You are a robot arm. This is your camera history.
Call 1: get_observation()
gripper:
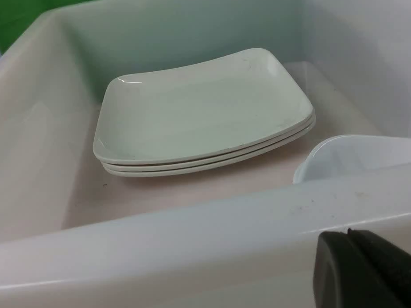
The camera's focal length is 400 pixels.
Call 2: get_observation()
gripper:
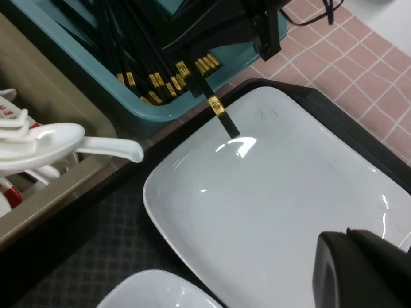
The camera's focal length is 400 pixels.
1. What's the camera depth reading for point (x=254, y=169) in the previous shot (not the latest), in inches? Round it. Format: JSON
{"result_in": 16}
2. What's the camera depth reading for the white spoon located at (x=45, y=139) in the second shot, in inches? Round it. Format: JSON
{"result_in": 11}
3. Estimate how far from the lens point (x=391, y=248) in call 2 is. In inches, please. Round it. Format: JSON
{"result_in": 4}
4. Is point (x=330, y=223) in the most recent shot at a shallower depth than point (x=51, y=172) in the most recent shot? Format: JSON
{"result": false}
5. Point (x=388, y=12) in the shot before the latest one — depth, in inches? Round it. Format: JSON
{"result_in": 15}
